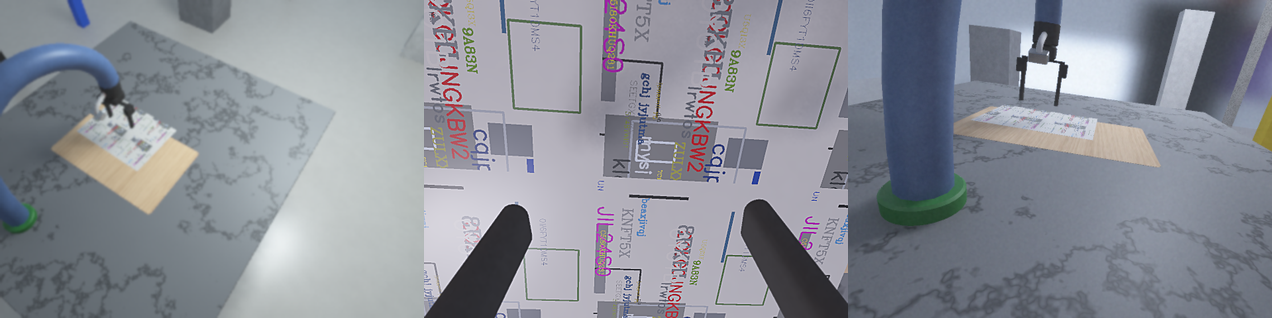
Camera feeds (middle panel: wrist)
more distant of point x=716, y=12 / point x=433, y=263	point x=433, y=263
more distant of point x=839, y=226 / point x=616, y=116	point x=839, y=226
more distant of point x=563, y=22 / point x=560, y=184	point x=560, y=184
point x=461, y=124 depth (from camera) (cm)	14.6
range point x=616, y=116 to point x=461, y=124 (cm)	7.5
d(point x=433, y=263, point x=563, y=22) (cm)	15.3
